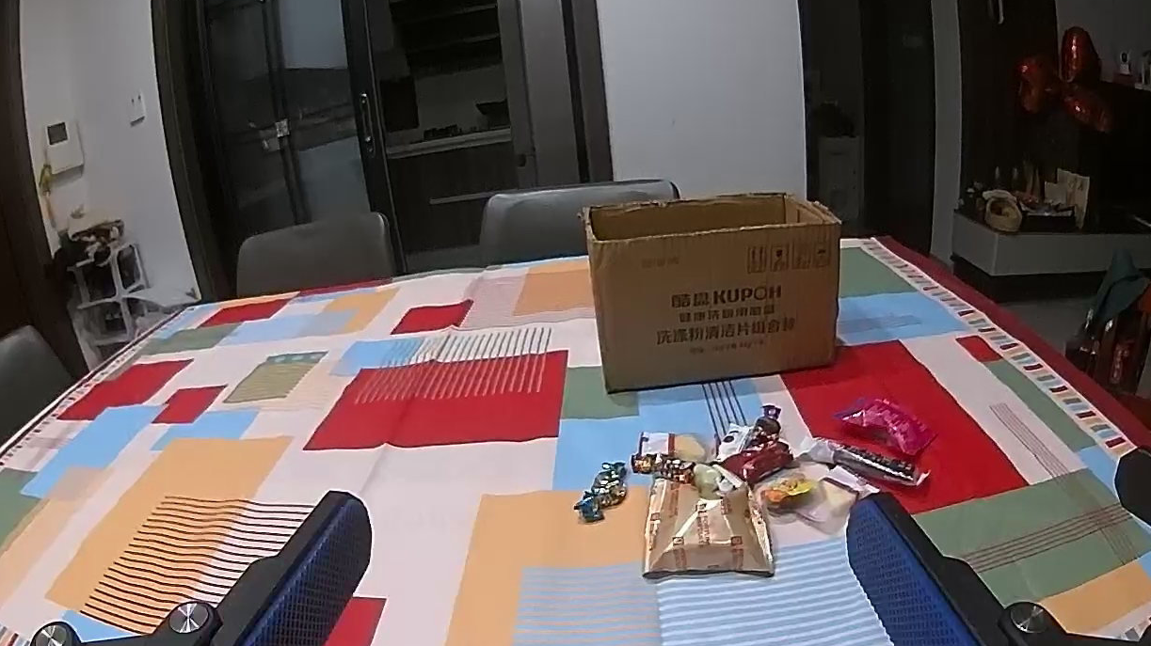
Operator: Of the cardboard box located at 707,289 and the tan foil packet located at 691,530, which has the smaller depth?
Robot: the tan foil packet
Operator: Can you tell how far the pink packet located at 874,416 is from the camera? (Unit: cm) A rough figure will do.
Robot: 44 centimeters
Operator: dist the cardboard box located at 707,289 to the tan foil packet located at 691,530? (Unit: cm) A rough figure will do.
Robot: 24 centimeters
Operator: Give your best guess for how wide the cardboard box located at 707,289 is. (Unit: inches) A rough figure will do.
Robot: 9 inches
